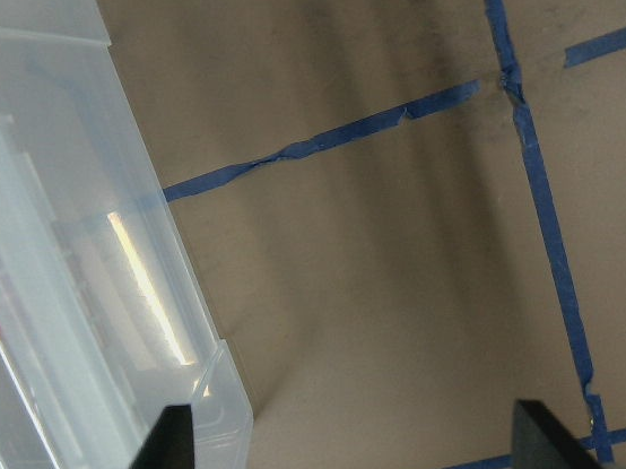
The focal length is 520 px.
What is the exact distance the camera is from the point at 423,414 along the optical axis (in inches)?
13.59

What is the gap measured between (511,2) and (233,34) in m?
0.15

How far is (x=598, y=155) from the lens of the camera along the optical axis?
11.25 inches

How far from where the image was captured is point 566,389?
1.080ft

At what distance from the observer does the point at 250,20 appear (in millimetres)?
285

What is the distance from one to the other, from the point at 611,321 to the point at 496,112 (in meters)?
0.14

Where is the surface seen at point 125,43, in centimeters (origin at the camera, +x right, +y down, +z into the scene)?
(-10.7, -10.9, 29.6)

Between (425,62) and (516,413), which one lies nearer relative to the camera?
(516,413)

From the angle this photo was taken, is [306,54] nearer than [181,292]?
Yes

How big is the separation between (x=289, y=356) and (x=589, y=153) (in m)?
0.22

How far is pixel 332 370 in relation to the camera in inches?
13.51

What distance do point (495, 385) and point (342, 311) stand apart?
0.355ft

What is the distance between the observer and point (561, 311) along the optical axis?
1.032 ft

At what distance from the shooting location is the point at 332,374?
1.128ft

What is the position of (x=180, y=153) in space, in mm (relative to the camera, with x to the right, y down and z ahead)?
(-79, -49, 312)

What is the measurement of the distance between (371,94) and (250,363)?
18.9cm

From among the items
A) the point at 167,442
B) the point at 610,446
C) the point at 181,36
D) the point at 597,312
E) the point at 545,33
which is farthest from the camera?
the point at 610,446

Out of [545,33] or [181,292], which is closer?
[545,33]

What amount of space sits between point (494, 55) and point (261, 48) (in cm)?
12.7

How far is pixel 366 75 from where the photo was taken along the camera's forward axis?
0.29 meters

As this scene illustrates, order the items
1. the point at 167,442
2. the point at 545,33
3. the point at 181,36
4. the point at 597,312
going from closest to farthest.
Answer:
the point at 167,442
the point at 545,33
the point at 181,36
the point at 597,312

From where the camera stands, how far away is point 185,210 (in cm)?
32.2

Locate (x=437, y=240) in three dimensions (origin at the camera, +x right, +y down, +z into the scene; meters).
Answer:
(0.074, 0.003, 0.310)
